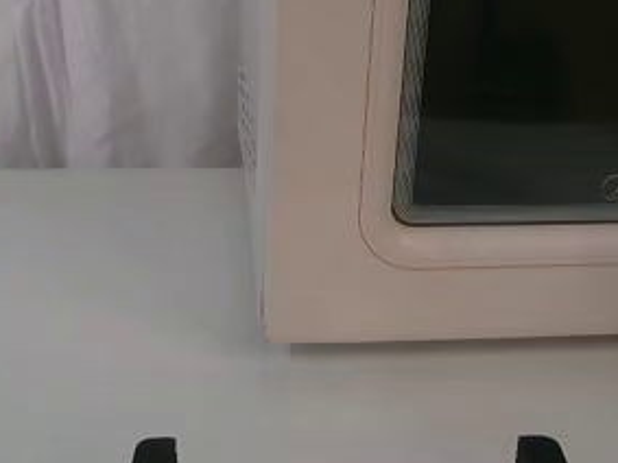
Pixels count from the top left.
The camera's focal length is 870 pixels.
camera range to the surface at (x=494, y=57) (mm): 353
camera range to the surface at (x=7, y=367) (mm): 398
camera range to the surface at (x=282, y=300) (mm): 385
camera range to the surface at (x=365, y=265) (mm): 382
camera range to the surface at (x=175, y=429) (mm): 362
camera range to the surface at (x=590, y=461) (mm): 351
